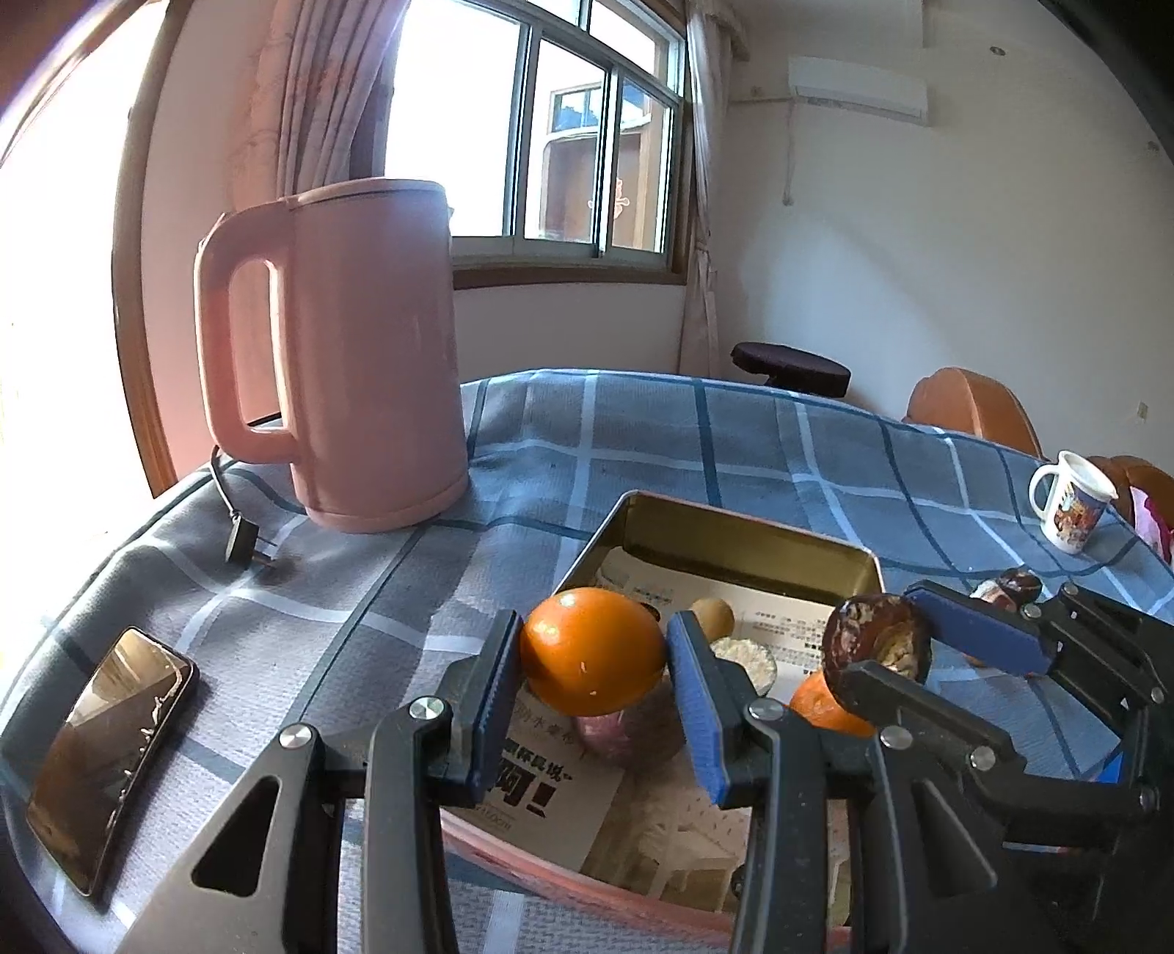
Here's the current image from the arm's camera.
Q1. How far from the pink kettle at [360, 286] is the orange at [593, 647], in millimeters? Return JSON.
A1. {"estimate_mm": 239}

Q2. Would the orange at [593, 647] make it through a 21 millimeters-wide passage? Return JSON.
A2. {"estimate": false}

Q3. Distance of the orange at [593, 647] from the lens, in millimeters? Return JSON.
A3. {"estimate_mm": 102}

Q4. what depth is the pink kettle at [360, 286] at
(Unit: millimeters) Return JSON.
A4. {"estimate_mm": 216}

